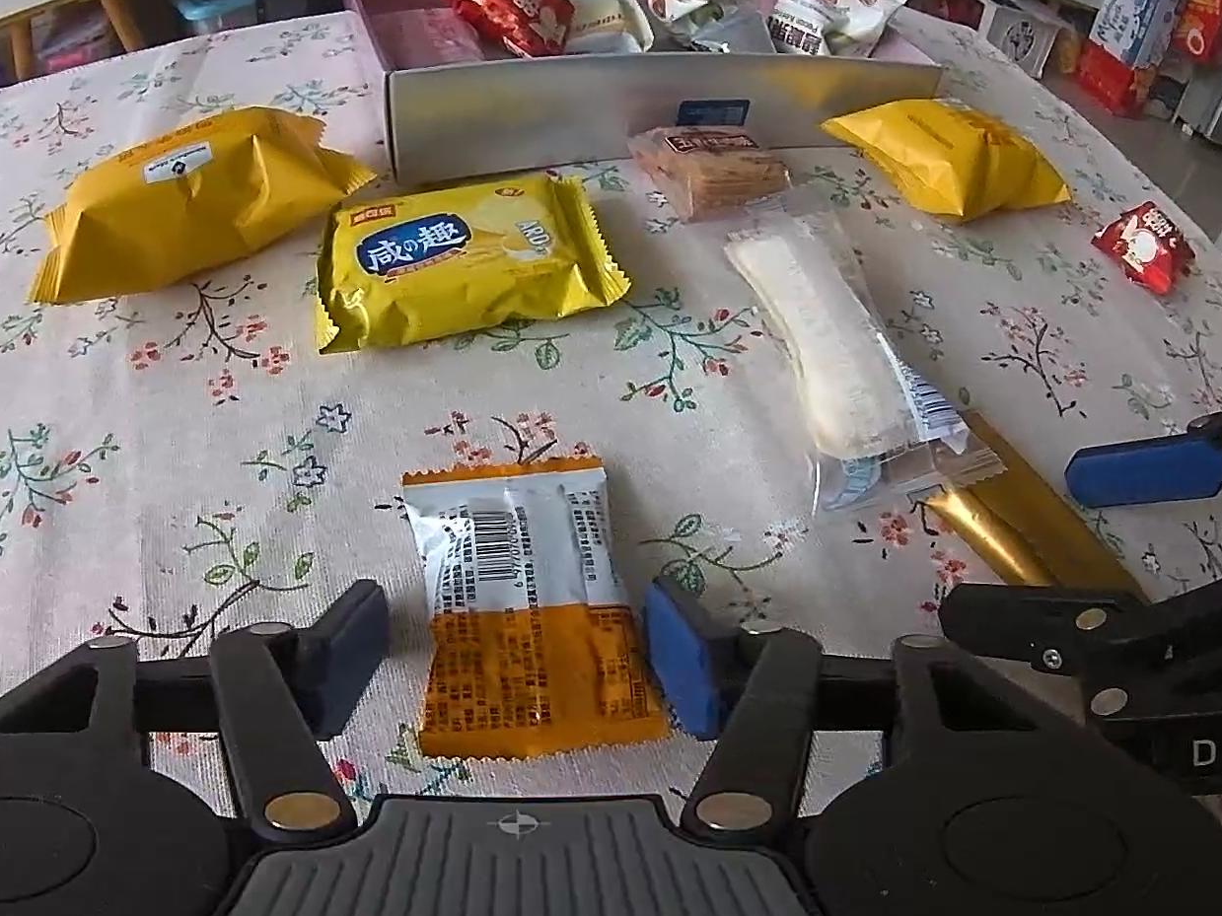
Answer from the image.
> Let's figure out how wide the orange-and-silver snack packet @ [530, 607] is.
43 millimetres
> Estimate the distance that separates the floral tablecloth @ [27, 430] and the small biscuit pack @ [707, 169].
238 millimetres
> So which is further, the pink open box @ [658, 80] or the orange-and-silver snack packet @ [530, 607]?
the pink open box
